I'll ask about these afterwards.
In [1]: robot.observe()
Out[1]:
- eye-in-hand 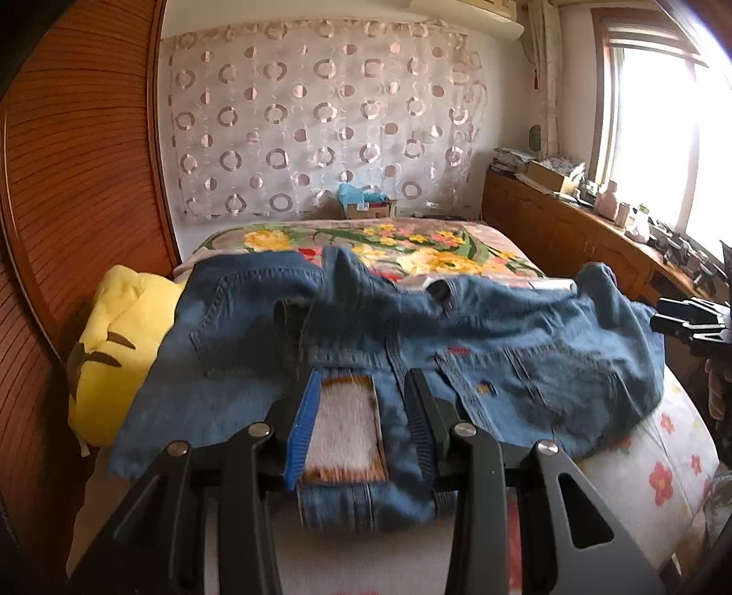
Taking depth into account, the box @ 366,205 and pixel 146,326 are 1.576 m apart.
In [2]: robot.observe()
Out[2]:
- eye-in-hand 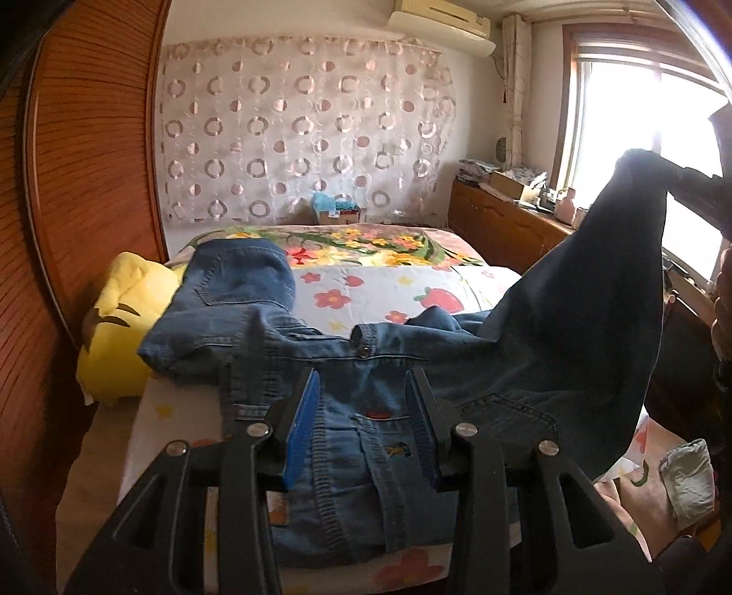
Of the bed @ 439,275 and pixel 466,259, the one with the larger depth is pixel 466,259.
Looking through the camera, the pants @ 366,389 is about 0.245 m away.
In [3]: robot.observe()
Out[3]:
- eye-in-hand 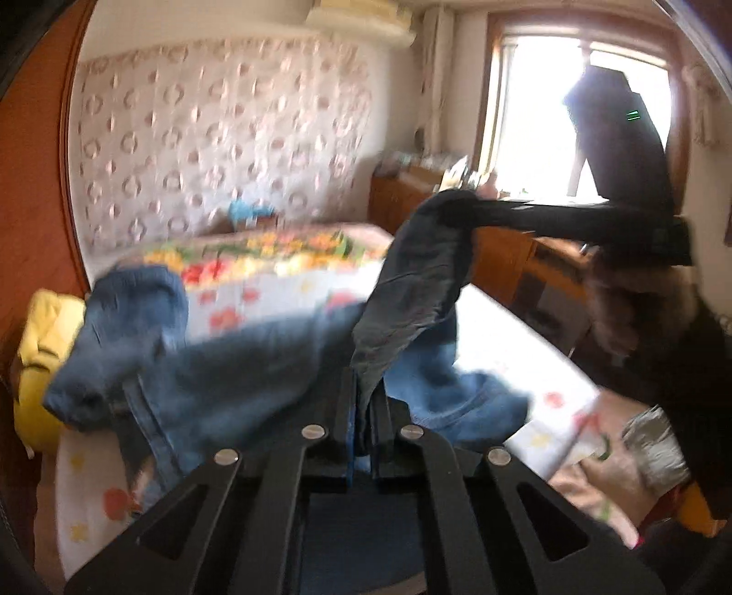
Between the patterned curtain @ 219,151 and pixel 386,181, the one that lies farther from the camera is pixel 386,181.
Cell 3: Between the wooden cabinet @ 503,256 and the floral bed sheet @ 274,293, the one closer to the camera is the floral bed sheet.
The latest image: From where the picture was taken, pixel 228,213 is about 1.805 m away.
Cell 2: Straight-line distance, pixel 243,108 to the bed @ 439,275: 1.851 m.
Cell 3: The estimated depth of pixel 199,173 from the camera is 1.540 m.
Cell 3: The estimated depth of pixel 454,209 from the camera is 0.158 m.
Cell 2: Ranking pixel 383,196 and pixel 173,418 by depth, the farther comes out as pixel 383,196.
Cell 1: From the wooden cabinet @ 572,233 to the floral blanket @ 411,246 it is 1.012 m.
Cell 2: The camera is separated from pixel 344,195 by 2.034 m.
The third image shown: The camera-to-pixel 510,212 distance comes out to 0.130 m.
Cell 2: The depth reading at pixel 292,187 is 1.895 m.
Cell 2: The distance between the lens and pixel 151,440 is 0.194 m.
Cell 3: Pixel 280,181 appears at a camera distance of 1.887 m.
